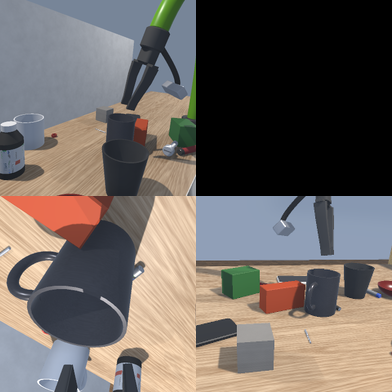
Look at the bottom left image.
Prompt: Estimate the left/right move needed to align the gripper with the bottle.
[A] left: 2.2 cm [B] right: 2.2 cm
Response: [B] right: 2.2 cm

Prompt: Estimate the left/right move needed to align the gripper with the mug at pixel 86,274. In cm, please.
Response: left: 0.9 cm

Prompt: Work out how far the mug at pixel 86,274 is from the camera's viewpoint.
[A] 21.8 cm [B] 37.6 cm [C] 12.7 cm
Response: [C] 12.7 cm

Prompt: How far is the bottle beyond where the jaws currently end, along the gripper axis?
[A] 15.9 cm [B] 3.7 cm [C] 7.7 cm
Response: [A] 15.9 cm

